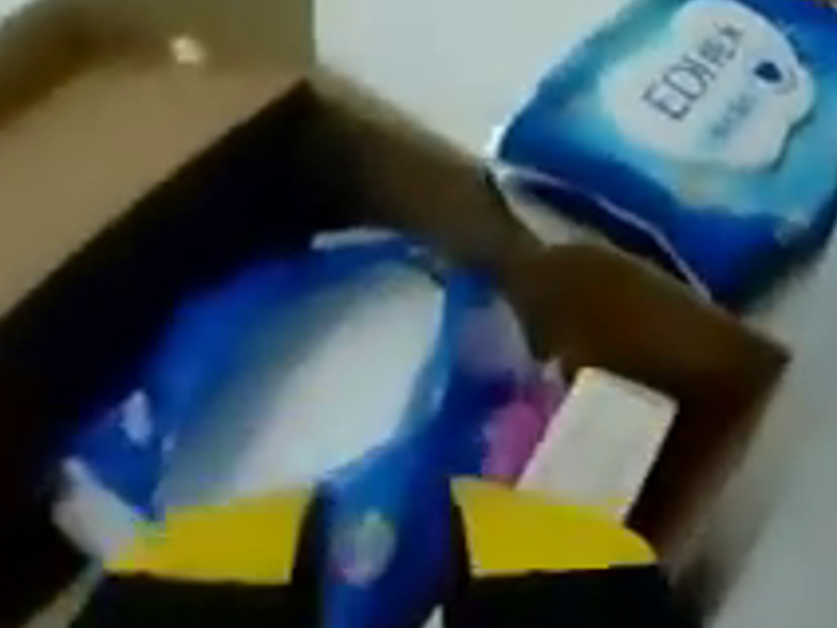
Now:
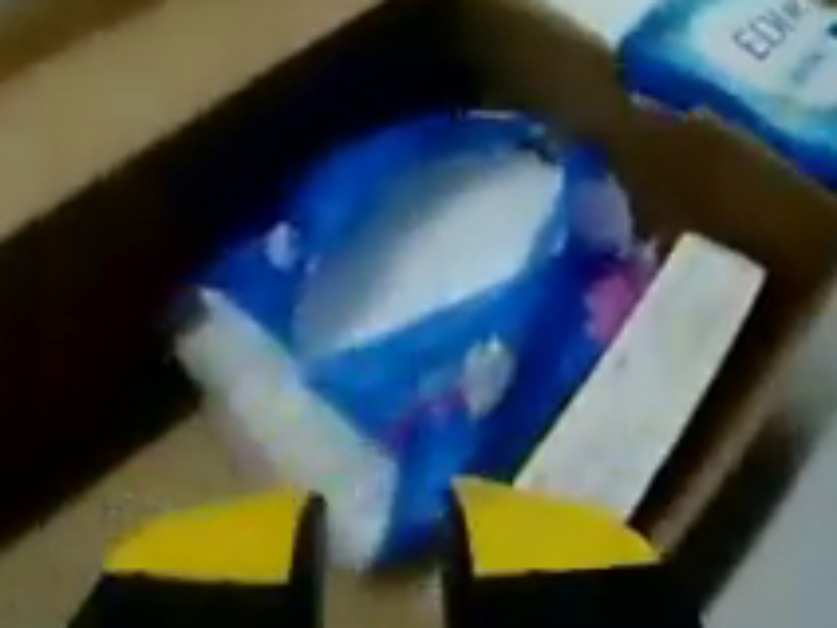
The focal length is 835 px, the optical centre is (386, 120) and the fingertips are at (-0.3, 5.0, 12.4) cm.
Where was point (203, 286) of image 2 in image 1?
[72, 455]
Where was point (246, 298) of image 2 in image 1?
[108, 473]
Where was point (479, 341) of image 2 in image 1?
[356, 512]
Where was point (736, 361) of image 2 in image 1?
[660, 485]
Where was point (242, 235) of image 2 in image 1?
[102, 400]
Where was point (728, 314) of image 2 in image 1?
[642, 446]
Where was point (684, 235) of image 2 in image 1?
[585, 367]
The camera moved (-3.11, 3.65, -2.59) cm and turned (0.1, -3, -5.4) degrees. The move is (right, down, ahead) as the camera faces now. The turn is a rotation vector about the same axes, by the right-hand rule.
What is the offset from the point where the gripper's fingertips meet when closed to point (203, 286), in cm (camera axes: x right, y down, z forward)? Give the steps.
Match in image 1: (72, 455)
Lens distortion: too large to triangulate
Depth by eye ≈ 23.5 cm
Right of the camera ≈ -5.3 cm
Down from the camera ≈ 4.8 cm
Offset = (right, down, depth) − fingertips = (-5.3, 4.8, 23.5) − (-0.3, 5.0, 12.4) = (-5.0, -0.2, 11.1) cm
Is that point where the fingertips would close? no
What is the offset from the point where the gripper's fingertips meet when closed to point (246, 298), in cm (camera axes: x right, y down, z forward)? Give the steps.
Match in image 1: (108, 473)
Lens distortion: too large to triangulate
Depth by eye ≈ 22.4 cm
Right of the camera = (x − centre x) × depth ÷ focal length = (246 − 386) × 22.4 ÷ 835 = -3.8 cm
Down from the camera = (y − centre y) × depth ÷ focal length = (298 − 120) × 22.4 ÷ 835 = 4.8 cm
Offset = (right, down, depth) − fingertips = (-3.8, 4.8, 22.4) − (-0.3, 5.0, 12.4) = (-3.5, -0.2, 10.0) cm
Is that point where the fingertips would close? no
